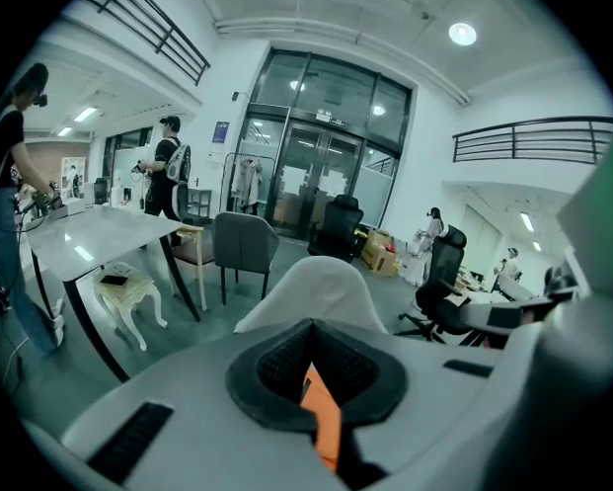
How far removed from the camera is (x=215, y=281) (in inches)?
53.54

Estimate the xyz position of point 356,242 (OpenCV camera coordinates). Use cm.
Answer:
(107.7, -6.4, 309.7)

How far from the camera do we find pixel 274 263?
6.764ft

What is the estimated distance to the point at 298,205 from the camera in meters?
3.080

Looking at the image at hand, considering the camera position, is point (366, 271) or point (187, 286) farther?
point (366, 271)

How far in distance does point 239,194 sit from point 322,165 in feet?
5.714

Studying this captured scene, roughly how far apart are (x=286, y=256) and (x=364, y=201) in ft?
7.017

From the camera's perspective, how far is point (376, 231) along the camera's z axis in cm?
281.9

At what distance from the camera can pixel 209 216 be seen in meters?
2.787

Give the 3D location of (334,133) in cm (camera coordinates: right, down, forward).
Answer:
(56.1, -230.2, 263.3)

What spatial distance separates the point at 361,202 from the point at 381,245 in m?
1.099

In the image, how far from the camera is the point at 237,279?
1.442 metres

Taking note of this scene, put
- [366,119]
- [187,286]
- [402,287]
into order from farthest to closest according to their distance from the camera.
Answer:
[366,119] → [402,287] → [187,286]

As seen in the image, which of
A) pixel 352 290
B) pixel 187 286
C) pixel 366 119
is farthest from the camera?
pixel 366 119

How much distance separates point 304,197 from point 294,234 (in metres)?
0.834

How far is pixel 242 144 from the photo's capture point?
2.665 meters

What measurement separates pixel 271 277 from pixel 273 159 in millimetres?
2207

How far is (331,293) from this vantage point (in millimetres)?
509

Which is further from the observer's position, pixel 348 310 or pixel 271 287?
pixel 271 287

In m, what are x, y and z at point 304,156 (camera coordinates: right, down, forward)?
(-0.044, -1.817, 2.791)

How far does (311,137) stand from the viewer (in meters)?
2.667

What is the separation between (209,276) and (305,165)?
263.3 centimetres

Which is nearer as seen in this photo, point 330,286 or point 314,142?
point 330,286
